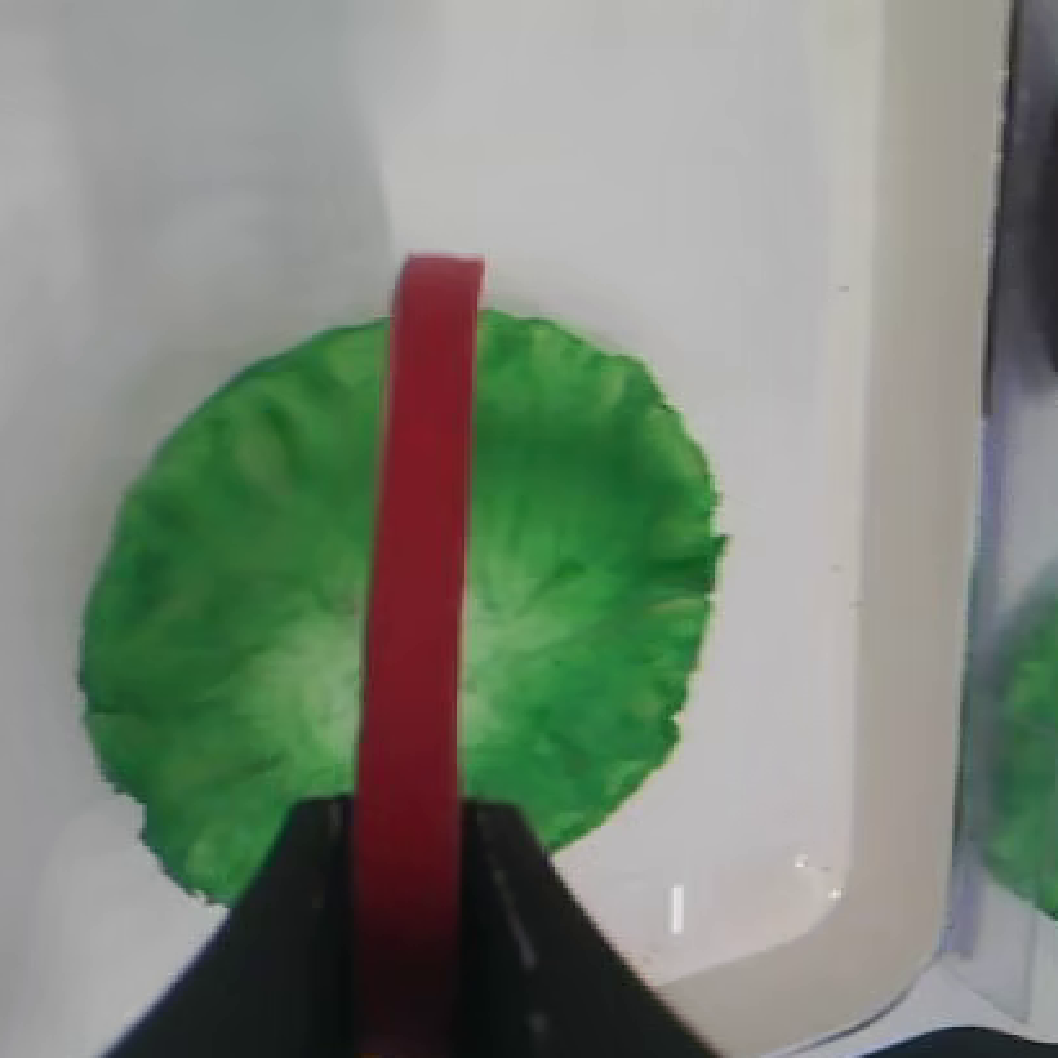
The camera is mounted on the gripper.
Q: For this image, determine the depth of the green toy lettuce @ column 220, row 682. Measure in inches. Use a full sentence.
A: In camera coordinates, the green toy lettuce @ column 220, row 682 has a depth of 8.7 in.
